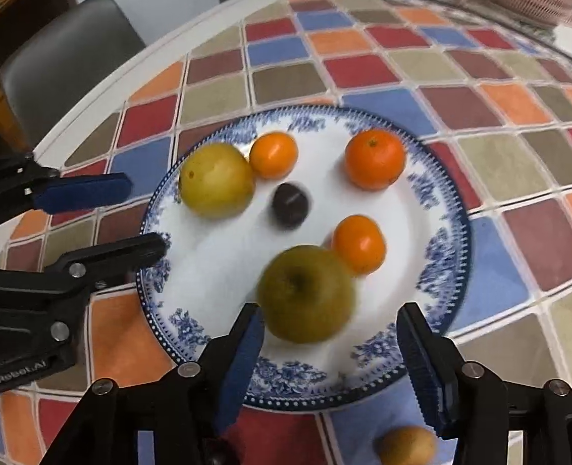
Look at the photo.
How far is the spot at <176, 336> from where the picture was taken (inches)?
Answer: 6.5 in.
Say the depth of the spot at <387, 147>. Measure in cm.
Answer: 18.1 cm.
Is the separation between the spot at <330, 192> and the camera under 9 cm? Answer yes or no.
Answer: No.
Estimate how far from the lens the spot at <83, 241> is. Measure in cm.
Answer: 22.8 cm.
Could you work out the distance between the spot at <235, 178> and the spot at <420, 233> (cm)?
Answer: 11.7 cm.
